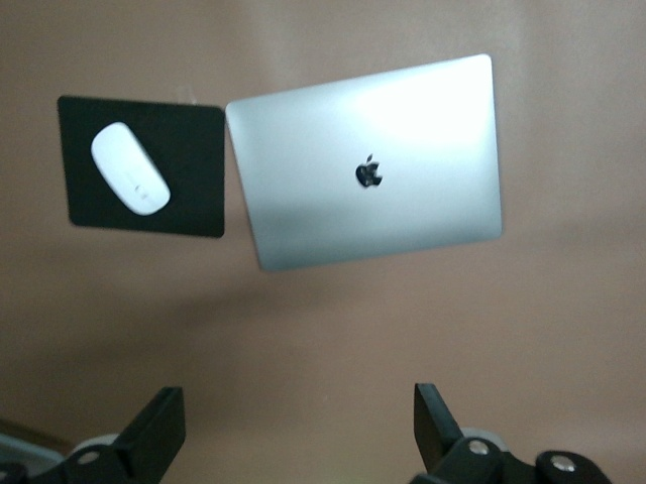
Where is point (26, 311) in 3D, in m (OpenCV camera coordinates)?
(-0.421, 0.091, 0.545)

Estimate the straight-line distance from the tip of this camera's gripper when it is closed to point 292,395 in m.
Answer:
0.42

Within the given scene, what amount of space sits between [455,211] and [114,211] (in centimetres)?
42.9

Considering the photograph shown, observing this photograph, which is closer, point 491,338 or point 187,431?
point 491,338

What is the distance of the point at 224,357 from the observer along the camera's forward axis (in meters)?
0.55

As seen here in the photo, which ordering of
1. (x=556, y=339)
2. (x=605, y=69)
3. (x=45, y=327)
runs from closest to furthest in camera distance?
(x=605, y=69) → (x=556, y=339) → (x=45, y=327)

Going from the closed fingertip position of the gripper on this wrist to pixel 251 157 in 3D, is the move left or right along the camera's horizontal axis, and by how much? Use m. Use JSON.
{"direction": "left", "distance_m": 0.079}

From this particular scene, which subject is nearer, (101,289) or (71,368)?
(101,289)

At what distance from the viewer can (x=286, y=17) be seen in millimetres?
431

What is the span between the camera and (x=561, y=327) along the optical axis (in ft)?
1.67

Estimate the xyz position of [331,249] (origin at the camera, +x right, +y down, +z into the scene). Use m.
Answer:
(0.007, 0.004, 0.492)

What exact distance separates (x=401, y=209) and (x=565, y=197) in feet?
0.65

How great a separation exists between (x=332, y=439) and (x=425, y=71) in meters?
0.51

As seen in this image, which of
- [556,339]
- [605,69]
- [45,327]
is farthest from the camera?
[45,327]

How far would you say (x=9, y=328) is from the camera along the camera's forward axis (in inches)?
21.82

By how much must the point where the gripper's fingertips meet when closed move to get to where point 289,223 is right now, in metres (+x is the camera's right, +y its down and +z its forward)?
(-0.036, -0.091, 0.322)

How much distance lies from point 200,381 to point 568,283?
51.5cm

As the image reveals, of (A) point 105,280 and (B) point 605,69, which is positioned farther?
(A) point 105,280

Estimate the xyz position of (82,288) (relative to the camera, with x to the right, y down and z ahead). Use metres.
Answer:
(-0.334, 0.058, 0.532)

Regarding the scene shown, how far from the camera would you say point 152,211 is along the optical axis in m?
0.48

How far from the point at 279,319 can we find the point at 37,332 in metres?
0.35

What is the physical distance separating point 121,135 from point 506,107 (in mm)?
448

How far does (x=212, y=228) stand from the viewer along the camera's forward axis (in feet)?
1.64

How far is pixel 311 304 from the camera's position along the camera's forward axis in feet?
1.70

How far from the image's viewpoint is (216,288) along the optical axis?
1.708 feet

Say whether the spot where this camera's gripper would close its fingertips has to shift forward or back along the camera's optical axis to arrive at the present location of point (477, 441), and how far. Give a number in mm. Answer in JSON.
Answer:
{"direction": "back", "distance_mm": 58}

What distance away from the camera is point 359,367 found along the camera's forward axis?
53.9 centimetres
